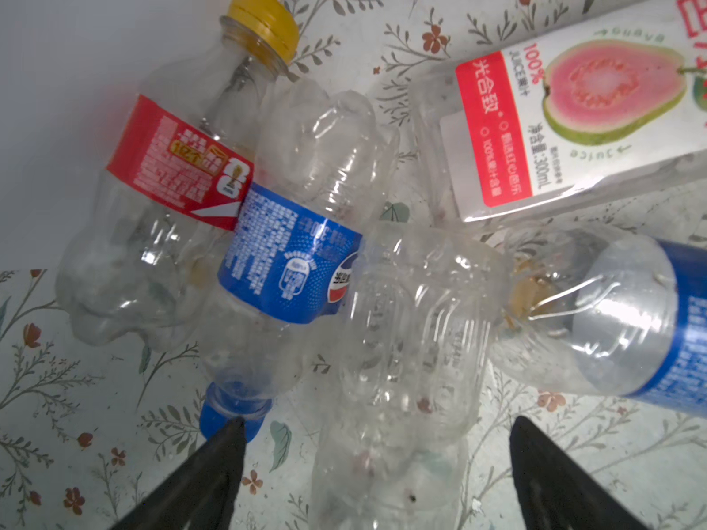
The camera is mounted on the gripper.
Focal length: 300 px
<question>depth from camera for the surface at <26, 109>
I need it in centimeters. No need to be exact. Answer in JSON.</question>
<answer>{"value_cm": 21}</answer>
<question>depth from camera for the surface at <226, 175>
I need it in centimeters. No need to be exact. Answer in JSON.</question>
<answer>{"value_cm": 13}</answer>
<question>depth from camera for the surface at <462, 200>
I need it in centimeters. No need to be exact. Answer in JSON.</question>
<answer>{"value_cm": 11}</answer>
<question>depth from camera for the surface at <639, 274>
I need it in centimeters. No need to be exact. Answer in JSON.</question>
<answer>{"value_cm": 9}</answer>
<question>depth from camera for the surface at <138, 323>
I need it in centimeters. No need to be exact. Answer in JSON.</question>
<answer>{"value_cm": 14}</answer>
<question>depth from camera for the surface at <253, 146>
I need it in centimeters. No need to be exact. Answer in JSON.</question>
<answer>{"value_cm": 13}</answer>
